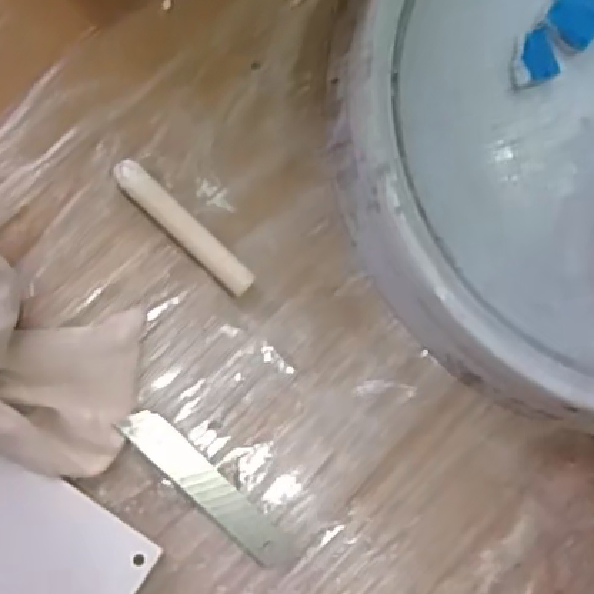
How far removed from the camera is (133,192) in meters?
0.377

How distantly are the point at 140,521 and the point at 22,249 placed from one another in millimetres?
134

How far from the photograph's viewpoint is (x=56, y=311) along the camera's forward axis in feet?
1.191

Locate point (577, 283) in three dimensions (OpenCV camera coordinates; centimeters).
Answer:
(12.9, -0.5, 41.7)

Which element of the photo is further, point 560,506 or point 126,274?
point 560,506

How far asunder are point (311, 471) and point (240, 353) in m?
0.065

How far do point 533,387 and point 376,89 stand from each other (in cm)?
15.2

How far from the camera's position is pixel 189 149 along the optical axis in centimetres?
39.4

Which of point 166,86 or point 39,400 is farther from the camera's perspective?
point 166,86

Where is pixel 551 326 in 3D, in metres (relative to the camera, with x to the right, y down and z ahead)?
(0.115, 0.014, 0.407)

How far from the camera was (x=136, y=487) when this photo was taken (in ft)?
1.211

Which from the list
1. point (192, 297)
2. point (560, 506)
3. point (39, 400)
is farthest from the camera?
point (560, 506)

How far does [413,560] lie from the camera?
1.338 feet

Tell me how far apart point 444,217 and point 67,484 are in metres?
0.210

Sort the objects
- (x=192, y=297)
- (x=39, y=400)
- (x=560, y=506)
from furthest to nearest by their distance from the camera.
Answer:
(x=560, y=506)
(x=192, y=297)
(x=39, y=400)

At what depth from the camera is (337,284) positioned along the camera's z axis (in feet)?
1.340

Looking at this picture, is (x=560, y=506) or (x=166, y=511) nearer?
(x=166, y=511)

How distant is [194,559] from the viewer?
1.226 feet

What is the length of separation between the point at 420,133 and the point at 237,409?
0.501 feet

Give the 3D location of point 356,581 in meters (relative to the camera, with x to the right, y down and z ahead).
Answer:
(0.027, 0.134, 0.397)

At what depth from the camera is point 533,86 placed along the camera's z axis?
421 mm

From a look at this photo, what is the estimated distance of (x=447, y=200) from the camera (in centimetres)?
40.5

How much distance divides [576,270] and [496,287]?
4.4cm
